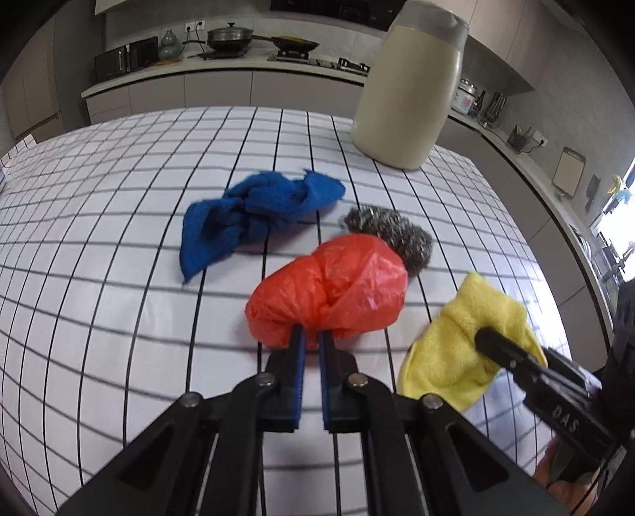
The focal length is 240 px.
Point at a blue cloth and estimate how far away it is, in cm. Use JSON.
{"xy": [253, 218], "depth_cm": 17.2}
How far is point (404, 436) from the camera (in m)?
0.050
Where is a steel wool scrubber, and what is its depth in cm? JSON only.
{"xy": [391, 232], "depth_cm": 17.9}
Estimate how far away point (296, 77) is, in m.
1.078
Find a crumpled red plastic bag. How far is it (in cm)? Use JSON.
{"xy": [333, 289], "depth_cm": 11.6}
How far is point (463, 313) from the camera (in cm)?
14.1
